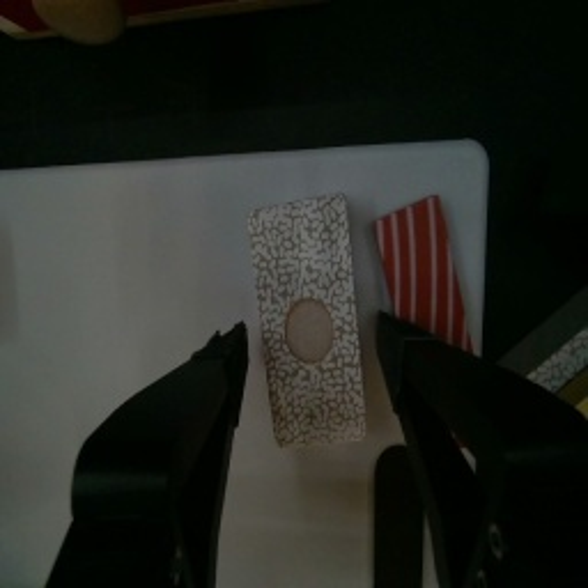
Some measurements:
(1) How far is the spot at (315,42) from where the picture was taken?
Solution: approximately 0.147 m
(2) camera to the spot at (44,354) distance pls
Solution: approximately 0.186 m
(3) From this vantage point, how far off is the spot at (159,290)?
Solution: approximately 0.169 m
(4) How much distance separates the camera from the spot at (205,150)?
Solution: approximately 0.160 m
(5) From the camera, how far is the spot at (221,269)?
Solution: approximately 0.163 m
